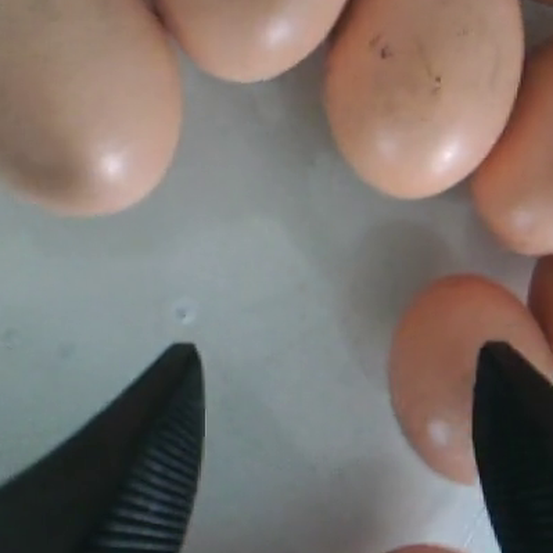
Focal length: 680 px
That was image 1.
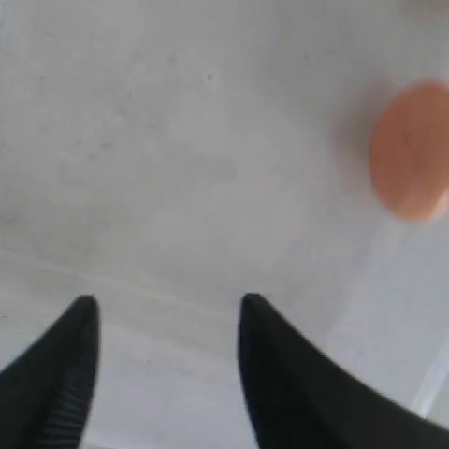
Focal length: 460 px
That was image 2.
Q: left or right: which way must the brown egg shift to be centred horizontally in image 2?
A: Left
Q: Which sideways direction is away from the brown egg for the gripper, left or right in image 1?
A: Left
